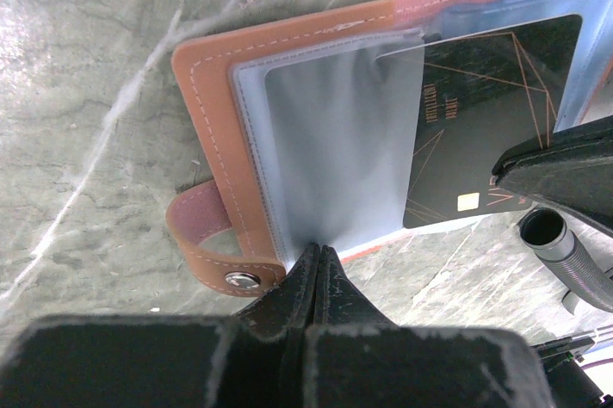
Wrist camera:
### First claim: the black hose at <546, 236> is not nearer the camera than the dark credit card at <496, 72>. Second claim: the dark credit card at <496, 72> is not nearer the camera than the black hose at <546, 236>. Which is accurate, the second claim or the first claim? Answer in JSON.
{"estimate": "the first claim"}

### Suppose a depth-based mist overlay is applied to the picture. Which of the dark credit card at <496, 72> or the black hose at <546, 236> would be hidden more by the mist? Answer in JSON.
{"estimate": "the black hose"}

